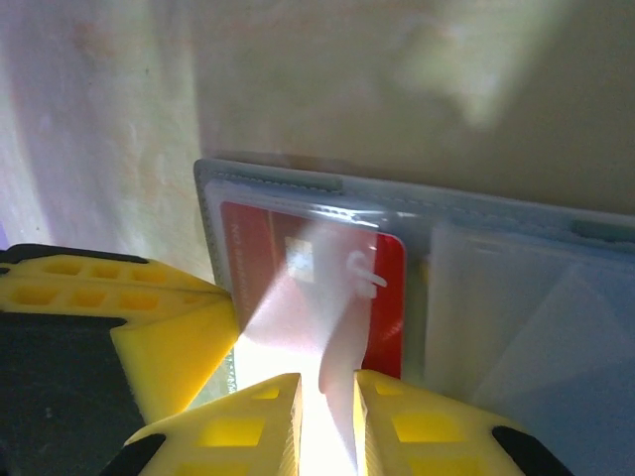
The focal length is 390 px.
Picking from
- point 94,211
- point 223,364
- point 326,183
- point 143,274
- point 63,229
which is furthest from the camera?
point 63,229

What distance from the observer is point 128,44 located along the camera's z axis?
0.422ft

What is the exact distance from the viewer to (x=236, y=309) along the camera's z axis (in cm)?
12.1

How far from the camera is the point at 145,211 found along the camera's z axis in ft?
0.537

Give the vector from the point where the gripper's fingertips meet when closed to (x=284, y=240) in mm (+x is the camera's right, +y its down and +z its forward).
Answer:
(-11, -36, 2)

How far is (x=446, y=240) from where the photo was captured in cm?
7.0

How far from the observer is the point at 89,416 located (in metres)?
0.093

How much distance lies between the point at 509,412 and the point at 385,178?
0.051m

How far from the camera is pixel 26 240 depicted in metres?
0.372

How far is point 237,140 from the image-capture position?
106mm

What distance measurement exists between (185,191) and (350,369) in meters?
0.084

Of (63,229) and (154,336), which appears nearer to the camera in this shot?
(154,336)

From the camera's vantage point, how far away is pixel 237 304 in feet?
0.393

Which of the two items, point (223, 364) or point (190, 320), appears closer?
point (190, 320)

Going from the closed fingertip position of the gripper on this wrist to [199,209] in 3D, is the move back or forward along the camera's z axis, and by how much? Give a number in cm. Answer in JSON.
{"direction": "forward", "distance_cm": 4.0}

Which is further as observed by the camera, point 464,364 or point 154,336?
point 154,336

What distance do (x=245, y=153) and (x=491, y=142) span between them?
0.214 ft

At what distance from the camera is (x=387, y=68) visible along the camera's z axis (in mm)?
71

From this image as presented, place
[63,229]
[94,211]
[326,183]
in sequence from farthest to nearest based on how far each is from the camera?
1. [63,229]
2. [94,211]
3. [326,183]

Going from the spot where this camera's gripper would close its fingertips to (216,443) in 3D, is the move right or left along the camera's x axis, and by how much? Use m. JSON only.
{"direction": "left", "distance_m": 0.021}

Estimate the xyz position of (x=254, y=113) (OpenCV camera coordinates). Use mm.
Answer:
(-17, -32, 99)

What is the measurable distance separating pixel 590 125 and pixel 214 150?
9.4 centimetres

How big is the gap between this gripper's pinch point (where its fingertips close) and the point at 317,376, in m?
0.012

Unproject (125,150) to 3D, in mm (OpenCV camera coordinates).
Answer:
(-80, -36, 157)

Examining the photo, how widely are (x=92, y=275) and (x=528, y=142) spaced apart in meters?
0.118

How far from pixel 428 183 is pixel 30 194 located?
1.089 feet

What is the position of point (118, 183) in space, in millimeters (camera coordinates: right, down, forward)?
(-91, -25, 173)
